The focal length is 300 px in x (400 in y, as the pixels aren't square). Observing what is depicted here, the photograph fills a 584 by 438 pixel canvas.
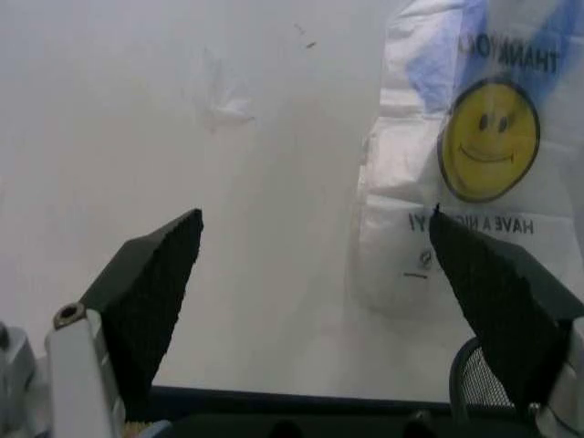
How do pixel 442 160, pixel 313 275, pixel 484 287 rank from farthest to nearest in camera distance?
pixel 313 275 > pixel 442 160 > pixel 484 287

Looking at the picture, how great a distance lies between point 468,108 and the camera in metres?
0.357

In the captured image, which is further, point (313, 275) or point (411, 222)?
point (313, 275)

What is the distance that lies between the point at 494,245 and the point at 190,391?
0.472 metres

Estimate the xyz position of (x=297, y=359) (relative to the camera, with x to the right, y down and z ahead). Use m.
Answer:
(0.010, 0.163, 0.462)

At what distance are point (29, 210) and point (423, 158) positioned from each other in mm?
517

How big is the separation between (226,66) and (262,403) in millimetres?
380

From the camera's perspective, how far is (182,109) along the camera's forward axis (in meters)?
0.376

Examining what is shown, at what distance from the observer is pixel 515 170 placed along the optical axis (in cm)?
40.6

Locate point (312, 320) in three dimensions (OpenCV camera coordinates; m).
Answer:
(0.032, 0.115, 0.450)

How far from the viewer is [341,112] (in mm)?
390

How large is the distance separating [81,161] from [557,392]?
0.468 metres

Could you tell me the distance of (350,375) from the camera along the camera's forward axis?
0.475m

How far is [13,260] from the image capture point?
40.3 cm

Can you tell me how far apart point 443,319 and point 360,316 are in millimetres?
133

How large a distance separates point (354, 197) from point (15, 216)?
460mm

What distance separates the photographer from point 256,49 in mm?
367

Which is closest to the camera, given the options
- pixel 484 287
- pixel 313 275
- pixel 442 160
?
pixel 484 287

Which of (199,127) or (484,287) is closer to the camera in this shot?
(484,287)

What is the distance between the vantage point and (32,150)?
1.227 feet

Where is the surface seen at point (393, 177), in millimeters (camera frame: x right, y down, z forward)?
(129, -40, 372)

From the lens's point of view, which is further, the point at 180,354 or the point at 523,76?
the point at 180,354

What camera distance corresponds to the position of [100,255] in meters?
0.409
